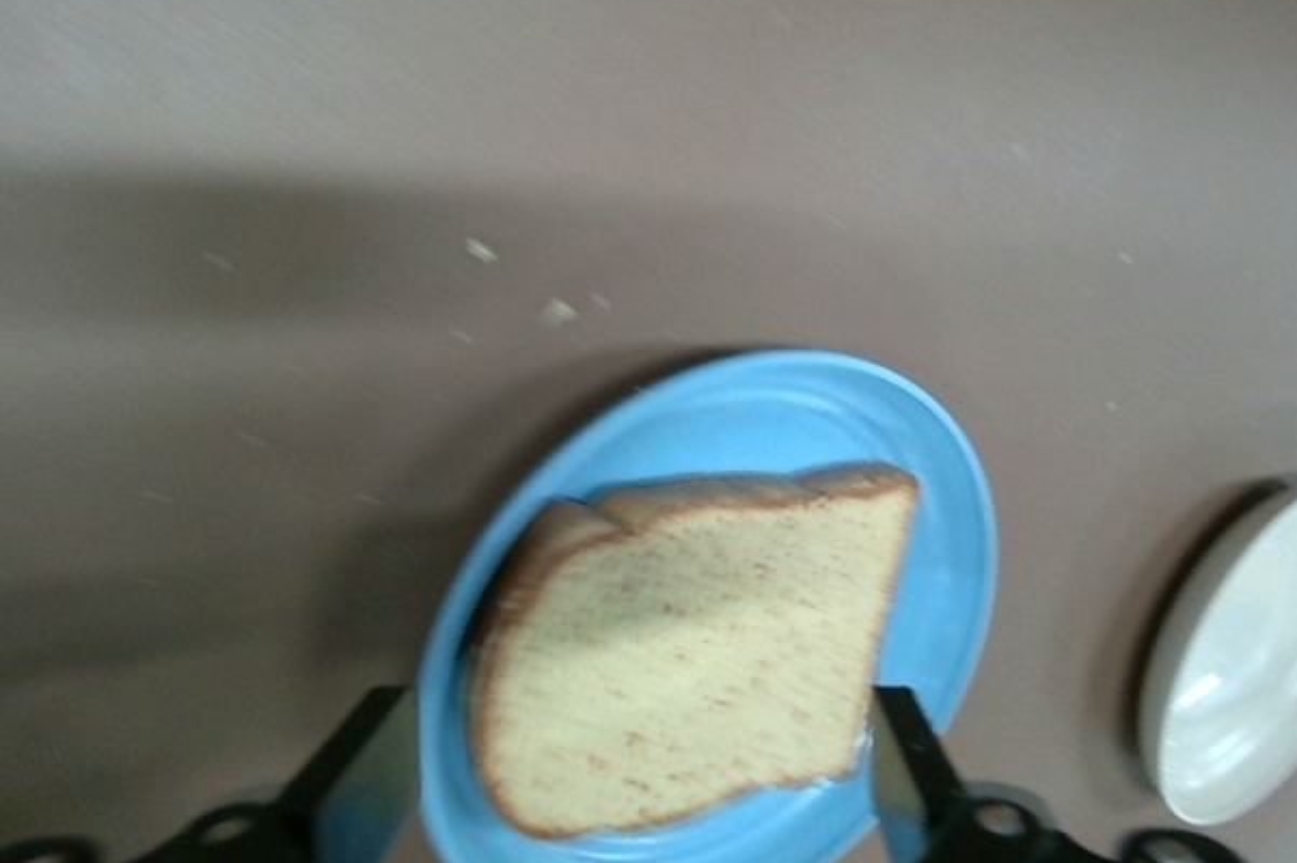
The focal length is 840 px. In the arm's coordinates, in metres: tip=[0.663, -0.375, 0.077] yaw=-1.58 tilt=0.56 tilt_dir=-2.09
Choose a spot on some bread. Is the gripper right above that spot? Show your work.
Bread: at (678, 641)
Where the gripper would land: (544, 568)
Offset right in the picture ≈ 0.036 m
Offset up in the picture ≈ -0.035 m
Picture right, in the arm's axes = (cos(yaw), sin(yaw)) = (cos(-1.58), sin(-1.58)) = (-0.009, -1.000)
Picture up, in the arm's axes = (-sin(yaw), cos(yaw)) = (1.000, -0.009)
Move = offset right · picture right + offset up · picture up = 0.036 · (-0.009, -1.000) + (-0.035) · (1.000, -0.009) = (-0.035, -0.036) m
New position = tip + move = (0.663, -0.375) + (-0.035, -0.036) = (0.628, -0.411) m
Distance to move = √((-0.035)² + (-0.036)²) = 0.050 m
Lined up (within 0.02 m)? 0.050 ≥ 0.02, so no
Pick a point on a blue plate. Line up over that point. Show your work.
Blue plate: at (765, 411)
Where the gripper would land: (544, 568)
Offset right in the picture ≈ 0.076 m
Offset up in the picture ≈ 0.024 m
Picture right, in the arm's axes = (cos(yaw), sin(yaw)) = (cos(-1.58), sin(-1.58)) = (-0.009, -1.000)
Picture up, in the arm's axes = (-sin(yaw), cos(yaw)) = (1.000, -0.009)
Move = offset right · picture right + offset up · picture up = 0.076 · (-0.009, -1.000) + 0.024 · (1.000, -0.009) = (0.023, -0.076) m
New position = tip + move = (0.663, -0.375) + (0.023, -0.076) = (0.686, -0.451) m
Distance to move = √(0.023² + (-0.076)²) = 0.079 m
Lined up to begin with (within 0.02 m)? 0.079 ≥ 0.02, so no
